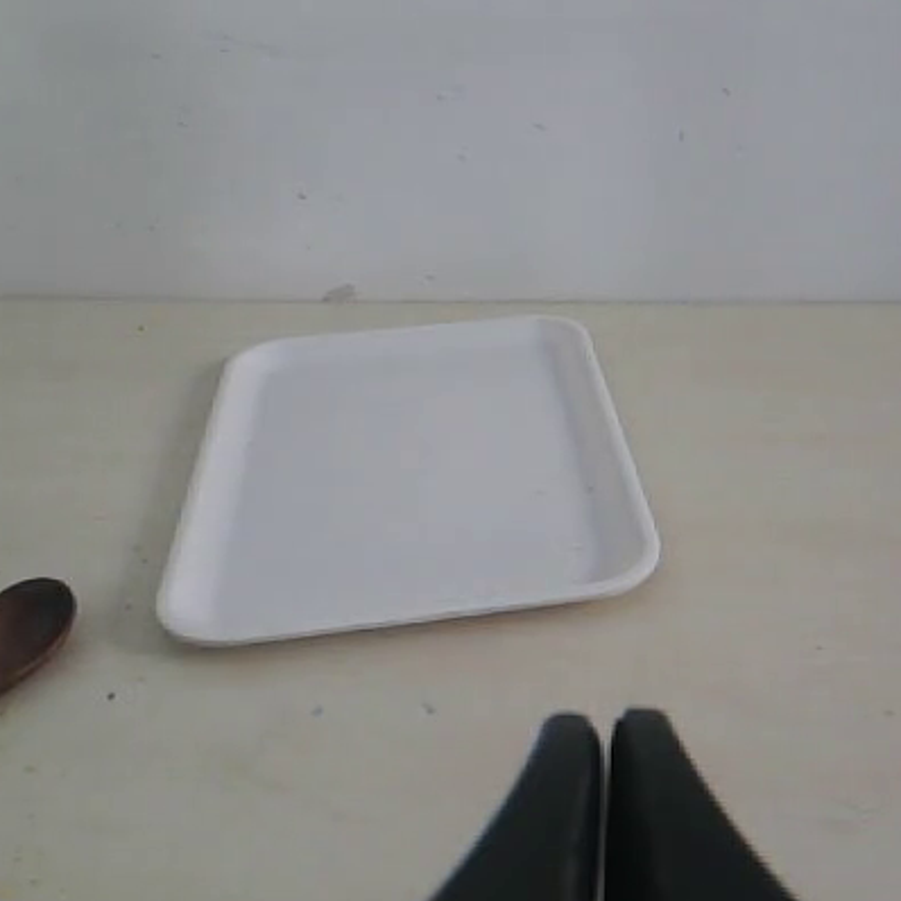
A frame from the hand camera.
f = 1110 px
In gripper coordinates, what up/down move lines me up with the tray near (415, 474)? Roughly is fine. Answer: Down: 0.10 meters.
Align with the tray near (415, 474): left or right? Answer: Left.
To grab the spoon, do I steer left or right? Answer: Left.
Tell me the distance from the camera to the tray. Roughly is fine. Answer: 0.52 meters.
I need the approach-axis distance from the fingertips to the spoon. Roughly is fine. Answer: 0.27 meters.
